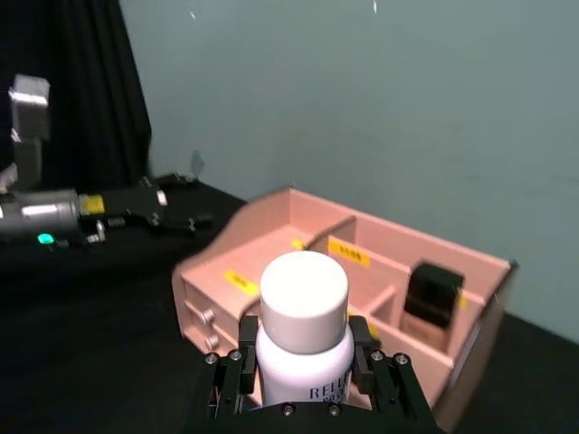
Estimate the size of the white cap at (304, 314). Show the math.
Physical span ≈ 3.9 cm
Endpoints: (304, 250), (304, 353)
Apparent span = 353 − 250 = 103 px
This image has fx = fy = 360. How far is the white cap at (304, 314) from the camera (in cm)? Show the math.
Distance = focal length × physical span / apparent span = 360 × 3.9 / 103 = 13.6 cm
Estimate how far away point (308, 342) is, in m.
0.129
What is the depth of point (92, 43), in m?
0.881
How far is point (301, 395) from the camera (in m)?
0.133
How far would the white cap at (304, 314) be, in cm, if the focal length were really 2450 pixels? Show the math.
Distance = focal length × physical span / apparent span = 2450 × 3.9 / 103 = 92.8 cm
